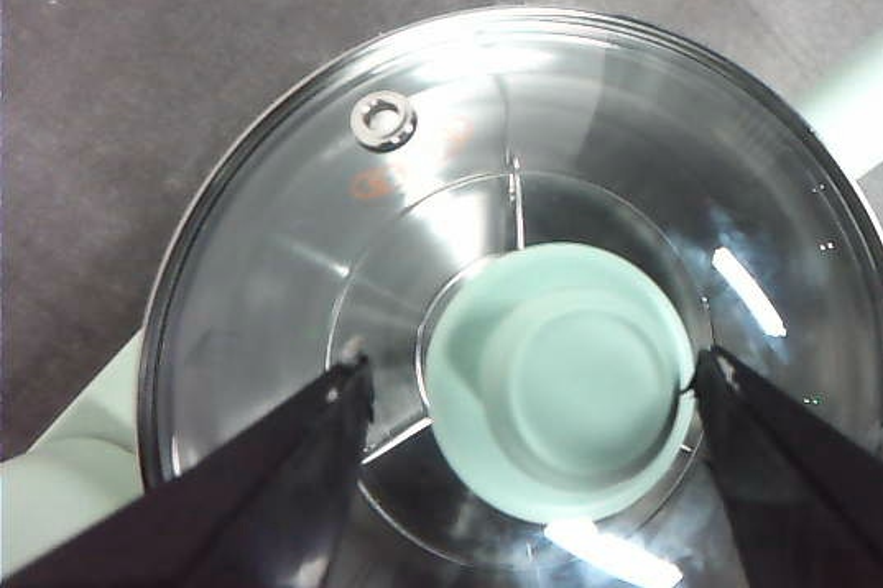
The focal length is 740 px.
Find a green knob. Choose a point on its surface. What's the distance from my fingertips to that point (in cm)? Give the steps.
Where the fingertips would meet: at (544, 373), depth ≈ 12.3 cm
Green knob: at (566, 372), depth ≈ 11.2 cm
Ahead = object depth − fingertip depth = 11.2 − 12.3 = -1.1 cm
Right of the fingertips ≈ 0.3 cm
Down from the fingertips ≈ -0.3 cm
Total distance = √(ahead² + right² + down²) = √((-1.1)² + 0.3² + (-0.3)²) = 1.2 cm
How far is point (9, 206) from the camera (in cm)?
28.2
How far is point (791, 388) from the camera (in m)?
0.171
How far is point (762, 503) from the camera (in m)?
0.096
